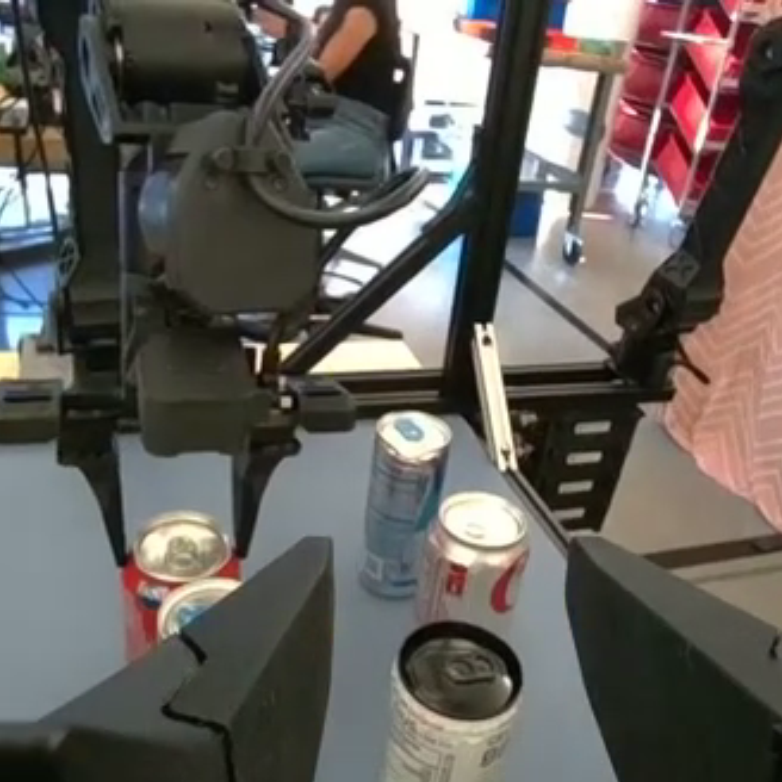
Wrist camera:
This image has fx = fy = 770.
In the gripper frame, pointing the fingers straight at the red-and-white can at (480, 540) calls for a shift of 0.050 m right and 0.165 m down.
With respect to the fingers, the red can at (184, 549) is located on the left.
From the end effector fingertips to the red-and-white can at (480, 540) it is 0.367 m.
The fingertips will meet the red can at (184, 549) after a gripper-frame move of 0.119 m left, 0.150 m down and 0.284 m forward.
